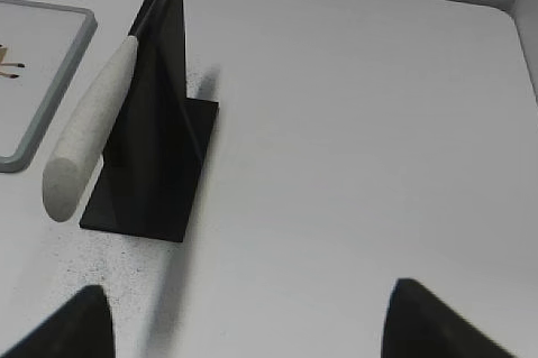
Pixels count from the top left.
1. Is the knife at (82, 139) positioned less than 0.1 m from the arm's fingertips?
No.
